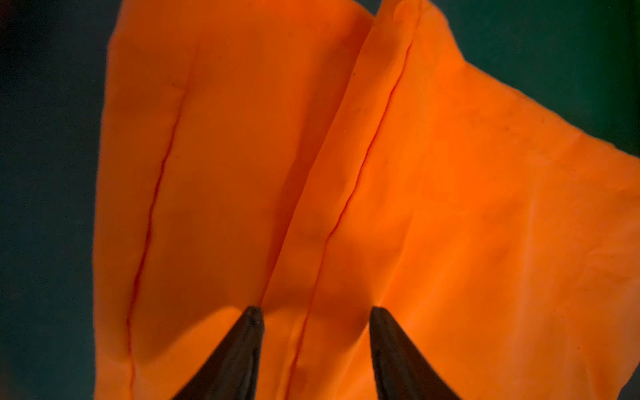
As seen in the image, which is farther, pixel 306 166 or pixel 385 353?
pixel 306 166

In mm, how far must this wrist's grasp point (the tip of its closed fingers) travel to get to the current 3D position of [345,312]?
19

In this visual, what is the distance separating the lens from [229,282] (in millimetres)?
106

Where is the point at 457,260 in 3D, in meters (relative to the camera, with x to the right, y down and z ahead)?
(0.072, 0.032, 0.116)

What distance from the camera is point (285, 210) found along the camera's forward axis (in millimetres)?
108

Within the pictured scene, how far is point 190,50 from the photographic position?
93 mm

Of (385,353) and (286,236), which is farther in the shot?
(286,236)

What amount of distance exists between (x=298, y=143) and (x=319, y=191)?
23 millimetres

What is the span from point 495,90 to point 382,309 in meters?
0.114

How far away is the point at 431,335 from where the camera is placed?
0.117 metres

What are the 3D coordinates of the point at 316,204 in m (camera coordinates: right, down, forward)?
(0.000, 0.004, 0.106)

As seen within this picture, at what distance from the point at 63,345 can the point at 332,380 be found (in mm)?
123

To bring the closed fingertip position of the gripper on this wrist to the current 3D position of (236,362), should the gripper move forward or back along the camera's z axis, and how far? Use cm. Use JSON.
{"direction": "back", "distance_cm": 2.3}

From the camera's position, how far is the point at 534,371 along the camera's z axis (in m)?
0.130

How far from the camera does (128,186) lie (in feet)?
0.325

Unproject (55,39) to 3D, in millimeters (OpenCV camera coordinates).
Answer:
(-101, -56, 86)

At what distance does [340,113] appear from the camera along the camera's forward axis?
10.0 cm

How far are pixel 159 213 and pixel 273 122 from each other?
65 mm

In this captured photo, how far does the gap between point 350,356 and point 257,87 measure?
12.6 centimetres

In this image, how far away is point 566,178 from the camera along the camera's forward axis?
12.1cm

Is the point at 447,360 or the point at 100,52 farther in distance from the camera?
the point at 447,360

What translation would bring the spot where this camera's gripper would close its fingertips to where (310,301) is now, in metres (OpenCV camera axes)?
(-0.004, -0.002, 0.013)

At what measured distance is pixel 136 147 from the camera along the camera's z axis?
0.097 m

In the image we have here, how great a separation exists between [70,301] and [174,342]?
0.048 m

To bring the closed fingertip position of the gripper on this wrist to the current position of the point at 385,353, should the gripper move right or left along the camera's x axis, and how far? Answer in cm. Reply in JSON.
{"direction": "right", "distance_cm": 2.4}
